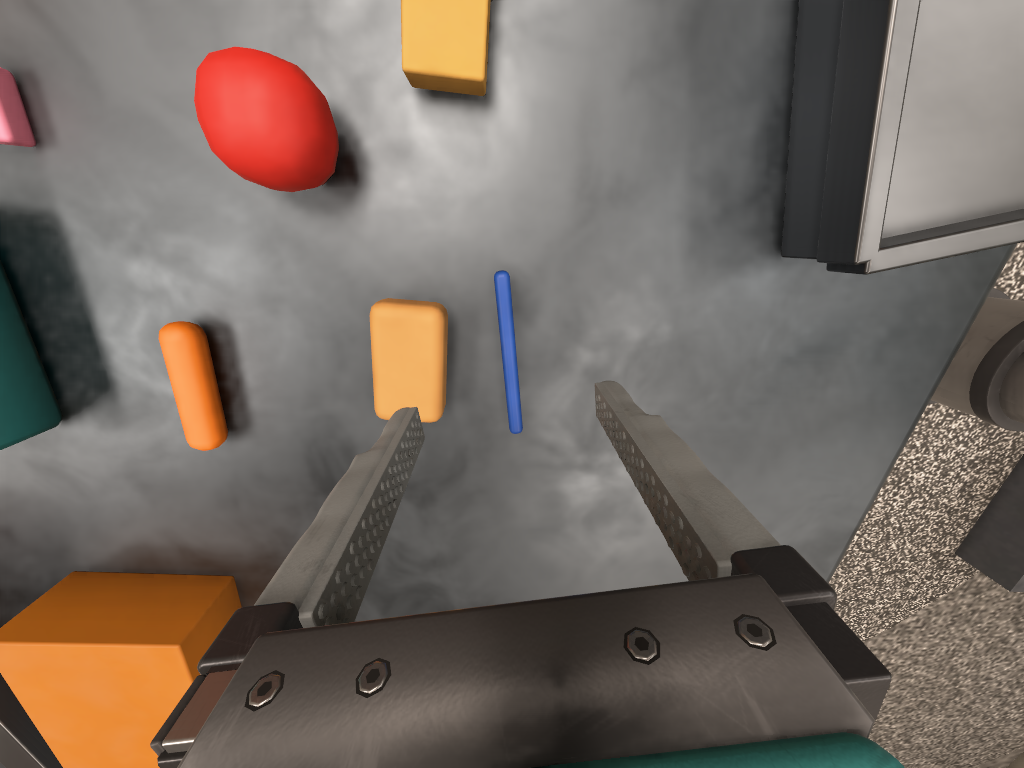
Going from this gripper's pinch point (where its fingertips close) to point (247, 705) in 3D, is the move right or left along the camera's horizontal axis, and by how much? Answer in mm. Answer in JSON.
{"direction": "left", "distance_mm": 34}

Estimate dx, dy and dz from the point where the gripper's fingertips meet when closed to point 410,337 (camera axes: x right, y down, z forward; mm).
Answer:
(-58, -40, 48)

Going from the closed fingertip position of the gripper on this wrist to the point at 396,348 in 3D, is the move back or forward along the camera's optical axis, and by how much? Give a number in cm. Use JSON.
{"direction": "forward", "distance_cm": 5.0}

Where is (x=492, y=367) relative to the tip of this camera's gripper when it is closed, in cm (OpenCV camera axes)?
(-1.2, -2.4, 8.6)

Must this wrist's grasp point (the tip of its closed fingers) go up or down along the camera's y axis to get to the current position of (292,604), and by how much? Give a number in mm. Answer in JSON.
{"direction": "down", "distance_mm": 31}

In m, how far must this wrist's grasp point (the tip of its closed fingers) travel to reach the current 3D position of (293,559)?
0.10

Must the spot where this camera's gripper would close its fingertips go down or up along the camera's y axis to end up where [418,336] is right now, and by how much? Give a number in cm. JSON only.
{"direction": "up", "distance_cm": 4.1}

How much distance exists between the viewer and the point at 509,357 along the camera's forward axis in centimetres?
24.1

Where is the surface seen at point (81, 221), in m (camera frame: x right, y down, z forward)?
(-0.251, -0.095, 0.211)

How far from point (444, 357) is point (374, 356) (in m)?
0.04

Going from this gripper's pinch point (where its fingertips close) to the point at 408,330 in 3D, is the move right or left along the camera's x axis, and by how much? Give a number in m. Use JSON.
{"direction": "left", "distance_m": 0.059}

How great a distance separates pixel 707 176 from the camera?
0.706 feet

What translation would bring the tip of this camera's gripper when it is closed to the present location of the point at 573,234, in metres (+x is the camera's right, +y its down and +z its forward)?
(0.040, -0.105, 0.056)

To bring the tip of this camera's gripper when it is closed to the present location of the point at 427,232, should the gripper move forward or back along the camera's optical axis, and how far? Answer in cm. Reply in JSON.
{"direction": "forward", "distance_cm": 5.3}

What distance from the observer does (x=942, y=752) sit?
2.14 metres

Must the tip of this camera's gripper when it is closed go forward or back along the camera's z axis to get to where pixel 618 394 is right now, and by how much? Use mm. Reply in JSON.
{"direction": "back", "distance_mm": 21}

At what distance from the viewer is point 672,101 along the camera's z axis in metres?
0.20

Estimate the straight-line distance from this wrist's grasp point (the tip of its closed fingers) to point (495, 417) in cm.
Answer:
10.2

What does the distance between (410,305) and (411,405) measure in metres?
0.06

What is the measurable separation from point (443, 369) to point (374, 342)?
1.73 inches
